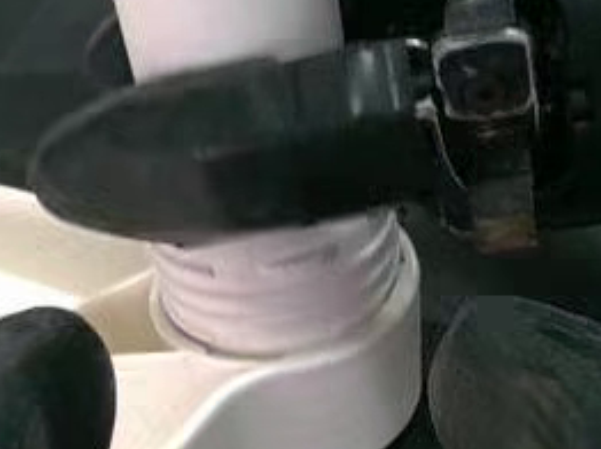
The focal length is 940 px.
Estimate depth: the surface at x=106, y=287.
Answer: Somewhere near 20.5 cm.
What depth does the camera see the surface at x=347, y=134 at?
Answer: 13.2 cm from the camera.
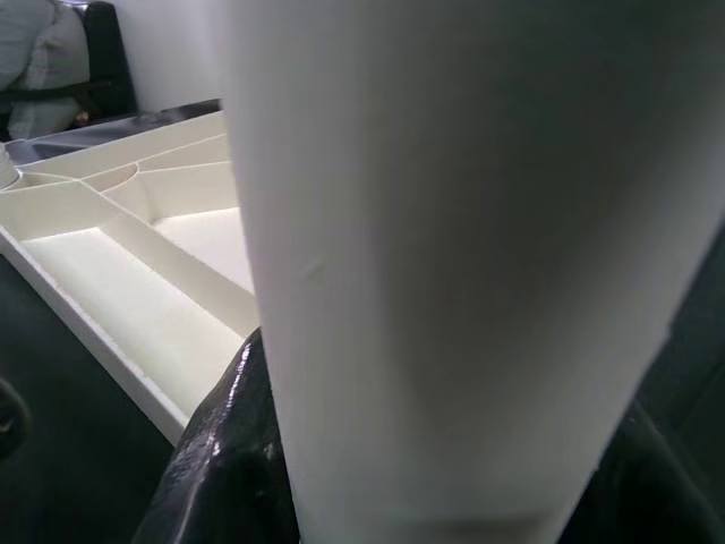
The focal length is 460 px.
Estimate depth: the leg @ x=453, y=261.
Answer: Somewhere near 5.1 cm.
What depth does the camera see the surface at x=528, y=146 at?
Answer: 4.5 cm from the camera.
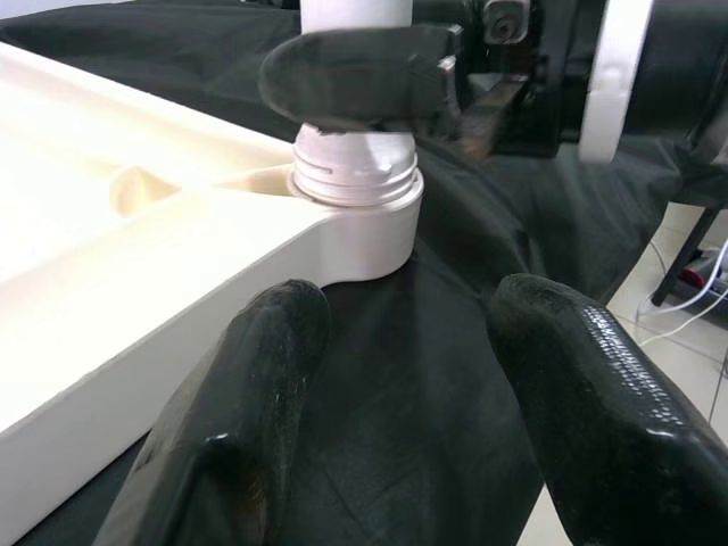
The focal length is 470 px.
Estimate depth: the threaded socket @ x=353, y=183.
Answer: Somewhere near 17.1 cm.
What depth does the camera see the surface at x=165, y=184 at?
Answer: 20.3 cm from the camera.
